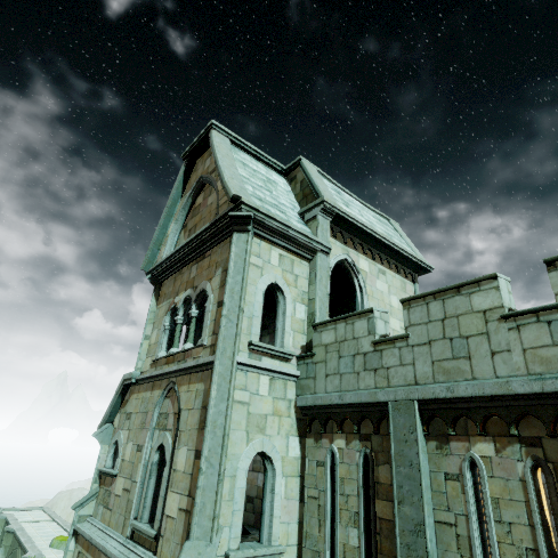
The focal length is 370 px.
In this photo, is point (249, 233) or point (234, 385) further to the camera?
point (249, 233)

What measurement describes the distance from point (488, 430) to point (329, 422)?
3.68m

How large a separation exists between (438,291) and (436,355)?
130 centimetres

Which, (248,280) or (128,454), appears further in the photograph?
(128,454)

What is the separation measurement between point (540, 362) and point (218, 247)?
837 centimetres

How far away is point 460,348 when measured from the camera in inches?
268

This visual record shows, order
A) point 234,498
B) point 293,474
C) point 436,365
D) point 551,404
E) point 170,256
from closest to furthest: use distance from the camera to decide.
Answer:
point 551,404
point 436,365
point 234,498
point 293,474
point 170,256

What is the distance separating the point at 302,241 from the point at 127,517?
915 cm

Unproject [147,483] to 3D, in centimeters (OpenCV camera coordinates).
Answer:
(-351, 545, 981)

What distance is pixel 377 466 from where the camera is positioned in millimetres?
7585

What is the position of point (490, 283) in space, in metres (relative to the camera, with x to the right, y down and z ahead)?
(3.92, 0.08, 6.77)

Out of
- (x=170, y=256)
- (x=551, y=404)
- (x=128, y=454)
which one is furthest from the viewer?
(x=170, y=256)

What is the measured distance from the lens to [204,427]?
27.8 ft

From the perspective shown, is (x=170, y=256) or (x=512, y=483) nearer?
(x=512, y=483)

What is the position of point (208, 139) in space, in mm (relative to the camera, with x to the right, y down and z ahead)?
(-2647, -5195, 13596)

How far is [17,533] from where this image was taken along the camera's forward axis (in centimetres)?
2780

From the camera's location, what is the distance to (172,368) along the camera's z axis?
1049cm

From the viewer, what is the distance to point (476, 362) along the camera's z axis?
6521 mm

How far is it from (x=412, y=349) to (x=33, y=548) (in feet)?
99.2

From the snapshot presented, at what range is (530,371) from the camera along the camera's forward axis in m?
5.85

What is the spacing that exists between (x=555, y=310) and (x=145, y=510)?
10.3m

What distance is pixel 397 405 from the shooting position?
739cm

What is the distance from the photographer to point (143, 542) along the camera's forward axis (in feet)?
29.9
